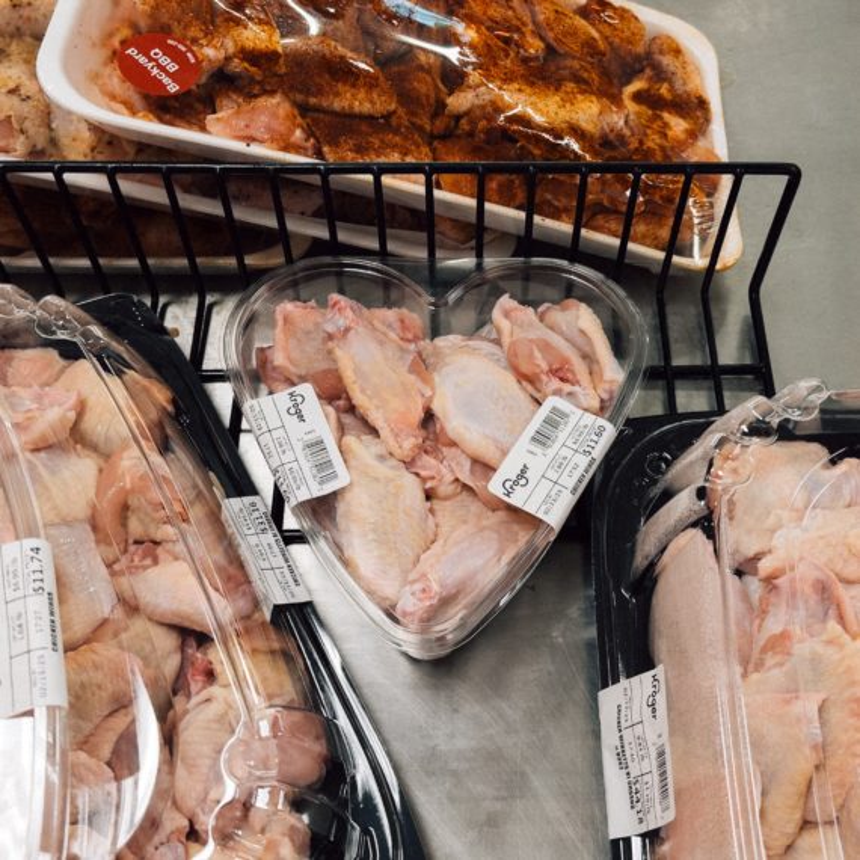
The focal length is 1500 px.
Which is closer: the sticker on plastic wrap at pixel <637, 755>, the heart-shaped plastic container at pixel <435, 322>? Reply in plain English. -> Measured from the camera, the closer of the sticker on plastic wrap at pixel <637, 755> and the heart-shaped plastic container at pixel <435, 322> is the sticker on plastic wrap.
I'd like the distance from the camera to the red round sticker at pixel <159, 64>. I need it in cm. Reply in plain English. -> The distance from the camera to the red round sticker at pixel <159, 64> is 87.7 cm.
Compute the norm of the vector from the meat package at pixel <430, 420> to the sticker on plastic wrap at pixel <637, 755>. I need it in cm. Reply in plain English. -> A straight line from the meat package at pixel <430, 420> to the sticker on plastic wrap at pixel <637, 755> would be 20.4 cm long.
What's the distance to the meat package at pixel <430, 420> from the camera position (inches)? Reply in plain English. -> Along the camera's viewing axis, the meat package at pixel <430, 420> is 30.6 in out.
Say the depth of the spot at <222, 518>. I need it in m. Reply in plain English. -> The spot at <222, 518> appears at a camera distance of 0.747 m.
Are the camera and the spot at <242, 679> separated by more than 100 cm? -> no
